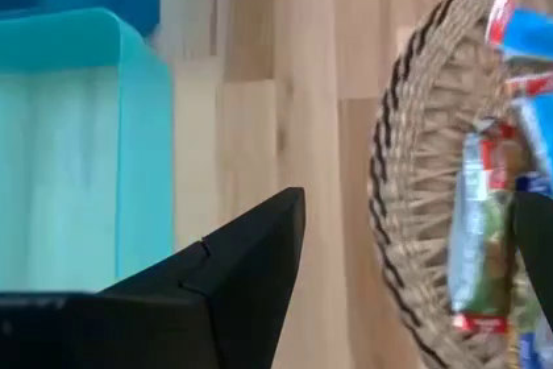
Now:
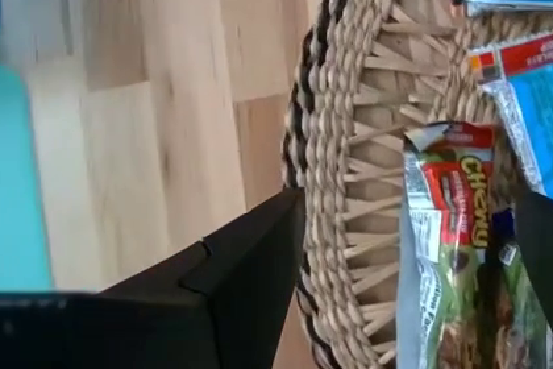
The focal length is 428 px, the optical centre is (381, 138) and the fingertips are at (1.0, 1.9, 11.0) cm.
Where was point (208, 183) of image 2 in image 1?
[313, 156]
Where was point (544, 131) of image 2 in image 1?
[549, 129]
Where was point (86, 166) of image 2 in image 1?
[215, 136]
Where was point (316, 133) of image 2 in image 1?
[399, 124]
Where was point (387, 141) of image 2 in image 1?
[445, 132]
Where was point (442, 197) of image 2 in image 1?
[489, 161]
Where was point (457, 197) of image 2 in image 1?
[499, 161]
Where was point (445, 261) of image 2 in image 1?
[491, 199]
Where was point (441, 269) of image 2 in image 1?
[487, 205]
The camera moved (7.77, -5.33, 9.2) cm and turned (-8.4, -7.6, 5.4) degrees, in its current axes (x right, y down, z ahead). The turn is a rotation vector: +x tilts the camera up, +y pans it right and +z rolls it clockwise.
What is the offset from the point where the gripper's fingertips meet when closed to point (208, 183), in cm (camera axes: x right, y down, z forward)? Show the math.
In image 1: (313, 156)
Lens distortion: small
Without the rotation = (313, 156) rotated by (8.4, 7.6, -5.4) degrees = (369, 97)
Parallax in x = 369 - 208 = 161 px
Pixels from centre = 369 - 381 = -12 px
Depth = (focal length * move right - pixels from centre * move ahead) / parallax = (428 * 7.77 - (-12) * 9.2) / 161 = (3325.56 - (-110.4)) / 161 = 3435.96 / 161 = 21.3 cm
Right of the camera = (x - centre x) * depth / focal length = (208 - 381) * 21.3 / 428 = -8.6 cm
Down from the camera = (y - centre y) * depth / focal length = (183 - 138) * 21.3 / 428 = 2.2 cm
Offset = (right, down, depth) - fingertips = (-8.6, 2.2, 21.3) - (1.0, 1.9, 11.0) = (-9.6, 0.3, 10.3) cm
Between the fingers? no
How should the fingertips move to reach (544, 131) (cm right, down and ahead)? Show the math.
In image 1: (549, 129)
Lens distortion: small
Without the rotation = (549, 129) rotated by (8.4, 7.6, -5.4) degrees = (617, 43)
Parallax in y = 43 - 131 = -88 px
Pixels from centre = 43 - 138 = -95 px
Depth = (focal length * move down - pixels from centre * move ahead) / parallax = (428 * (-5.33) - (-95) * 9.2) / (-88) = (-2281.24 - (-874)) / (-88) = -1407.24 / (-88) = 16.0 cm
Right of the camera = (x - centre x) * depth / focal length = (544 - 381) * 16.0 / 428 = 6.1 cm
Down from the camera = (y - centre y) * depth / focal length = (131 - 138) * 16.0 / 428 = -0.3 cm
Offset = (right, down, depth) - fingertips = (6.1, -0.3, 16.0) - (1.0, 1.9, 11.0) = (5.1, -2.2, 5.0) cm
Between the fingers? no
